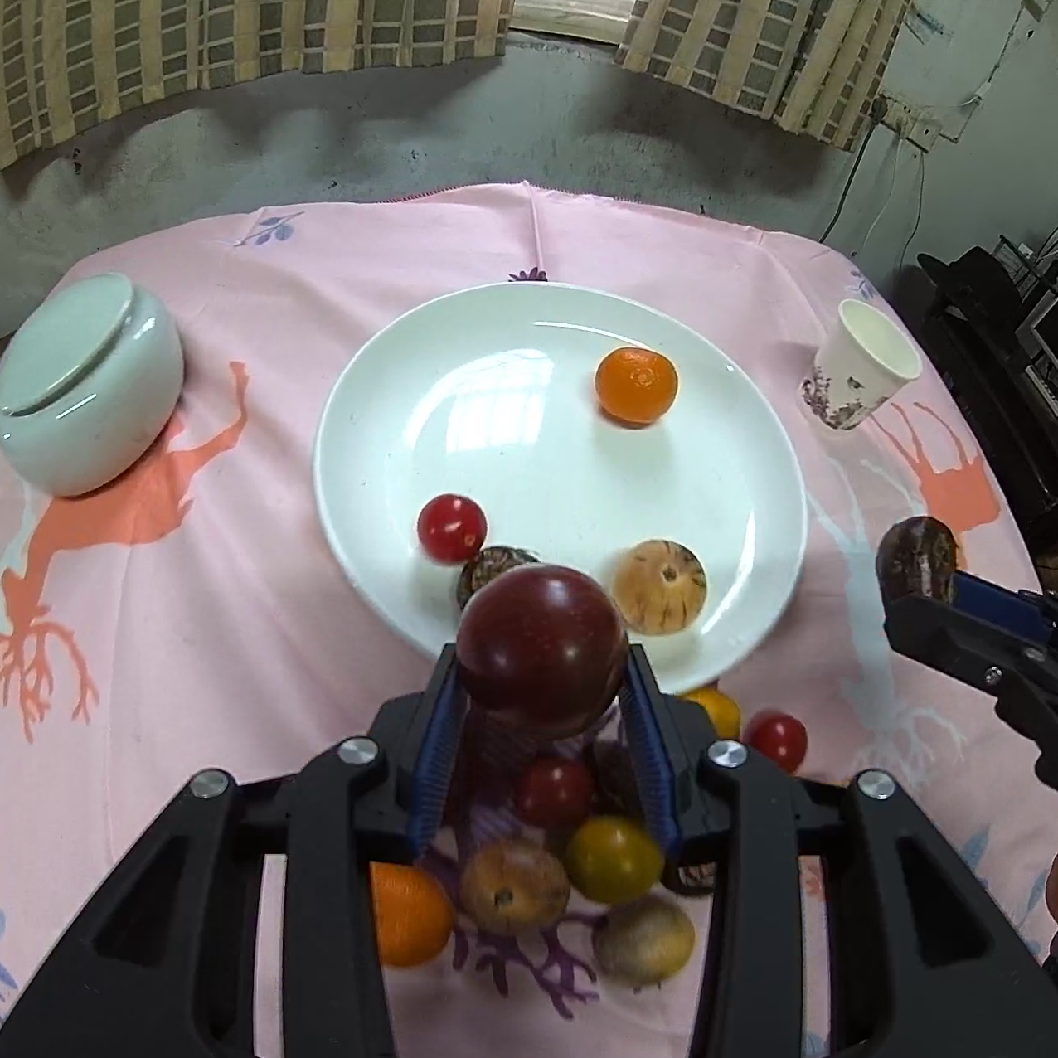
Prompt: If x-coordinates increased from the right edge toward the left edge, would the red cherry tomato at (452, 527) have a lower x-coordinate than the striped tan fruit at (662, 585)?
Response: no

Prompt: If the dark red plum at (541, 643) gets picked up only if it is not closer to the camera than the red cherry tomato at (452, 527), does the dark red plum at (541, 643) get picked up?
Response: no

Prompt: Which would be the incorrect pick if the instruction was 'take the one on the right in this view', the red cherry tomato at (452, 527) or the striped tan fruit at (662, 585)?
Response: the red cherry tomato

Prompt: If a photographer sorted just the dark red plum at (541, 643) and the striped tan fruit at (662, 585) into near and far layers, would the dark red plum at (541, 643) go in the foreground or the background?
Response: the foreground

